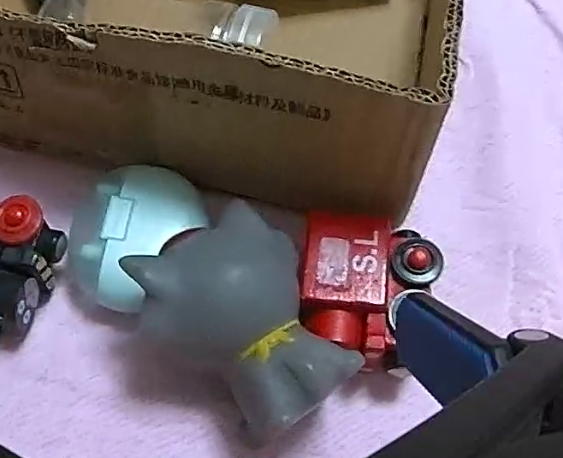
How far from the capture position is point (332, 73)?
0.190 meters

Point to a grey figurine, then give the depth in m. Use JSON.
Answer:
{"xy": [241, 312], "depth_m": 0.190}

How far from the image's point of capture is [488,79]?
31.0 cm

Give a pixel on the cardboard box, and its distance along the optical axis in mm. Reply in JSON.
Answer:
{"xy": [130, 107], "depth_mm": 223}

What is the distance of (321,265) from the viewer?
220 millimetres

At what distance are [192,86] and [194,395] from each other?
0.107 metres

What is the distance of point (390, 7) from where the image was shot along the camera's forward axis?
0.303 m

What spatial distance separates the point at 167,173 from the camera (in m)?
0.243

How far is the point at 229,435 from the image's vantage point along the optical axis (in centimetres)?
21.3

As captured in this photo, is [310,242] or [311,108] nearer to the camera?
[311,108]

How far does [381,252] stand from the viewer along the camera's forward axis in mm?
223

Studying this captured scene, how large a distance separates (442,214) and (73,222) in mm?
151

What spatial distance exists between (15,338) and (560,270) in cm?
22.1

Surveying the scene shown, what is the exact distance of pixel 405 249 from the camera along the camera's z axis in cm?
22.4

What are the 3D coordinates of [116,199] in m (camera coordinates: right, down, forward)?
(-0.061, -0.011, 0.231)

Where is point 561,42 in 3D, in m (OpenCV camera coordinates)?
(0.164, -0.101, 0.329)

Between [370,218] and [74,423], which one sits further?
[370,218]

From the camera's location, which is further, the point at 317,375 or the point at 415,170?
the point at 415,170

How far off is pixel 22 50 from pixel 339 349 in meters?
0.151
